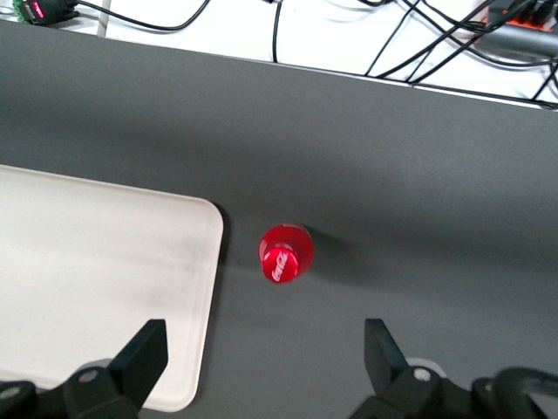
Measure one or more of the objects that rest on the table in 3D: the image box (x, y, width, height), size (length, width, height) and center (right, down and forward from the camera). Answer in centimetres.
- red Coca-Cola bottle: [259, 223, 55, 61]; [4.2, 3.7, 18.3]; [0.9, 3.2, 32.5] cm

